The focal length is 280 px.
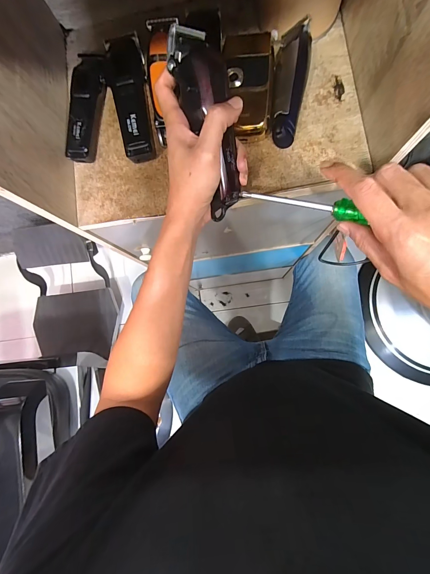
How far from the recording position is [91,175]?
1.229 ft

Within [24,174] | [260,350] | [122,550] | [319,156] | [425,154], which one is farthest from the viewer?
[425,154]

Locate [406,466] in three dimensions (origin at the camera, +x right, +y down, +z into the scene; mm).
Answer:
(162, 151, 235)

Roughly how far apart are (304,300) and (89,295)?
842mm

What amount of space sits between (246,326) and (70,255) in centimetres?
69.7

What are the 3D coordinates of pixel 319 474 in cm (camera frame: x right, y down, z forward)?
(8.7, 15.5, 23.0)

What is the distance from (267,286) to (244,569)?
105.4 centimetres

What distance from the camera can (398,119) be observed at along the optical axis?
27.1cm

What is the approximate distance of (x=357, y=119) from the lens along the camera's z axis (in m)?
0.341

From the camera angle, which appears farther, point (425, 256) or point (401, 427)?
point (401, 427)

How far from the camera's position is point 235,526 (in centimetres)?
19.5

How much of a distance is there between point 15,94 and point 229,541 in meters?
0.437

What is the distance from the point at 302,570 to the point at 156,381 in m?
0.244

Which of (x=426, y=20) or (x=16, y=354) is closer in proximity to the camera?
(x=426, y=20)

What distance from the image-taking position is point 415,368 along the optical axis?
1069 mm

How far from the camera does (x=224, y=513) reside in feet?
0.680

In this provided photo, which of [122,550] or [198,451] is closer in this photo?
[122,550]

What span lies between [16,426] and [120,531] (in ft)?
1.121

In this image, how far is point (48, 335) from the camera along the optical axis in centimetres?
112.6

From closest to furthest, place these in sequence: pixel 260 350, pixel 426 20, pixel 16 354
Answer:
pixel 426 20
pixel 260 350
pixel 16 354

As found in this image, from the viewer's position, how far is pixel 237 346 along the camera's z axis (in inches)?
24.30

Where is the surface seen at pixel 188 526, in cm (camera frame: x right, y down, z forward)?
(-1.9, 17.5, 20.3)

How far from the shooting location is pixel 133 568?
18.4 cm
